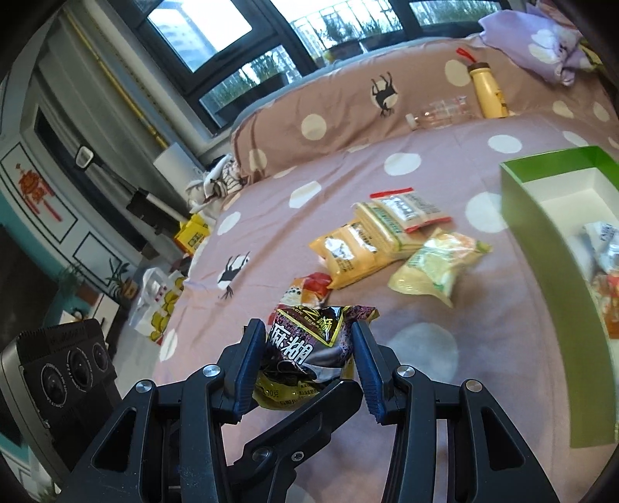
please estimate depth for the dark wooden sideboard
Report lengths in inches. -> Not in this picture.
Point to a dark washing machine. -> Not in the image.
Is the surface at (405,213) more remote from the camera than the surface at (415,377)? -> Yes.
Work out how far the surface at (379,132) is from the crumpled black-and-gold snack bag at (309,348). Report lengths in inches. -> Around 22.2 in.
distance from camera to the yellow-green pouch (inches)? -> Around 7.5 in.
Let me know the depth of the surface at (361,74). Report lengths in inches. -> Around 16.8 in.
